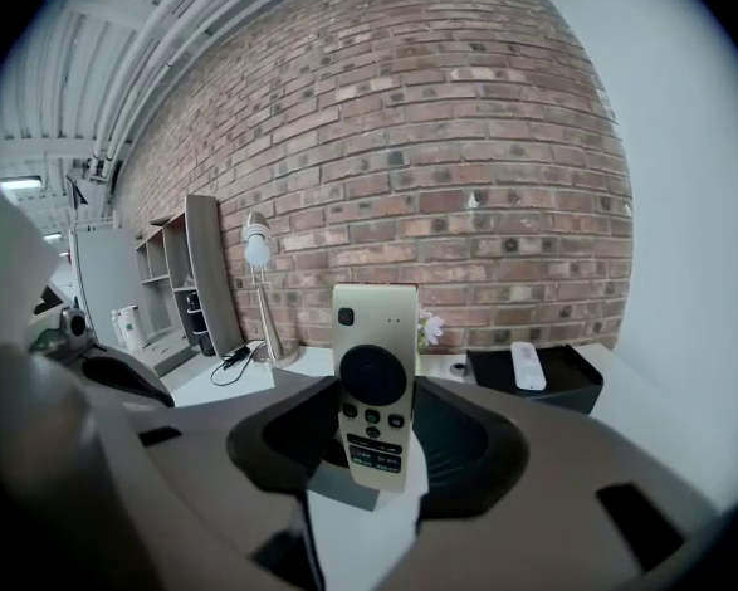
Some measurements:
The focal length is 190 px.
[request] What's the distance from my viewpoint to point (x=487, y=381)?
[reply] That's 28.7cm.
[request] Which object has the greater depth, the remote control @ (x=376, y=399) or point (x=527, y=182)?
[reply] Point (x=527, y=182), by depth.
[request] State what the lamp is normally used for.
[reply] It is used to light up the area around it.
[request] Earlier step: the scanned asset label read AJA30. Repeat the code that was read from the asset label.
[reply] AJA30
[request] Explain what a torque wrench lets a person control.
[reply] It lets a person control how tightly a bolt or nut is turned.
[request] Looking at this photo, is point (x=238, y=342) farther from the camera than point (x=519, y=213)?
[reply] yep
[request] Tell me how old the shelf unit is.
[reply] Can't tell from the photo.
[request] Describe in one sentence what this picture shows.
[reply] A gripper holds a cream remote control upright over a white surface in front of a brick wall.
